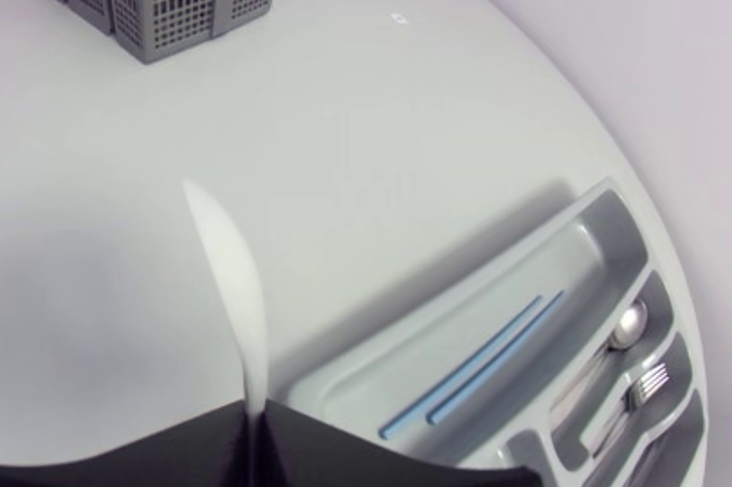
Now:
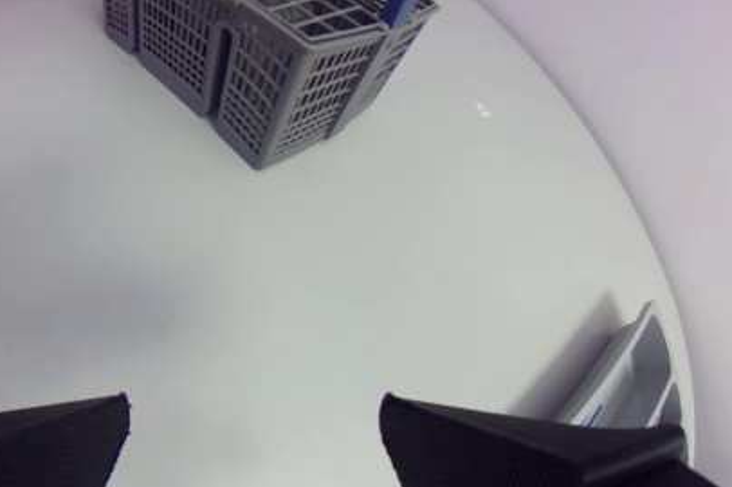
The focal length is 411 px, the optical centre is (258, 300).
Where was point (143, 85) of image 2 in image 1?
[68, 22]
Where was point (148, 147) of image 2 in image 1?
[63, 60]
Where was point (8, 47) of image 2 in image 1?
out of view
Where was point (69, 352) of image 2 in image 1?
out of view
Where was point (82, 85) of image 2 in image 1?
[22, 30]
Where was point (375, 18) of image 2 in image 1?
out of view
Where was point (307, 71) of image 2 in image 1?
out of view
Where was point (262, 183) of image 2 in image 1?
[149, 73]
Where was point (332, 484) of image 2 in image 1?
[185, 314]
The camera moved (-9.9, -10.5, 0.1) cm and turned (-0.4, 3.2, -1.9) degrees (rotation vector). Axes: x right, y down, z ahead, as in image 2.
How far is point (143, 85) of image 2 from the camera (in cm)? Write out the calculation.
In image 1: (68, 22)
Lens distortion: too large to triangulate
Estimated depth ≈ 28.4 cm
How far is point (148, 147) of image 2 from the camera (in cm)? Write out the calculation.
In image 1: (63, 60)
Lens distortion: too large to triangulate
Estimated depth ≈ 26.7 cm
